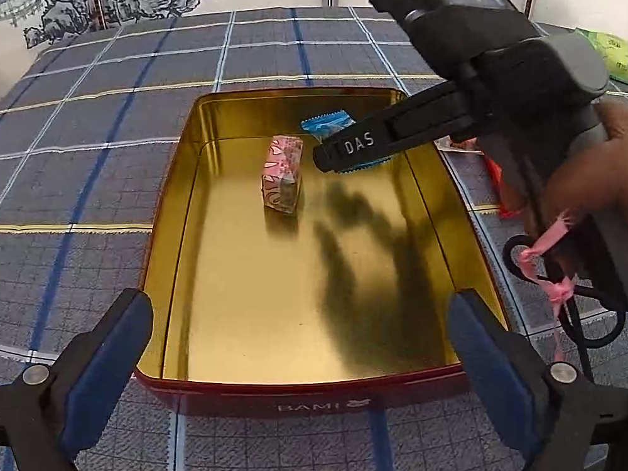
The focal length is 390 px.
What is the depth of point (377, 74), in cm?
44.4
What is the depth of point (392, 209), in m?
0.281
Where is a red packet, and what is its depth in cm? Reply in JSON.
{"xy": [279, 179], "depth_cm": 26.0}
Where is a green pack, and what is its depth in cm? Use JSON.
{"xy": [615, 54], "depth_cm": 46.9}
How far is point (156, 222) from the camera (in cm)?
20.6
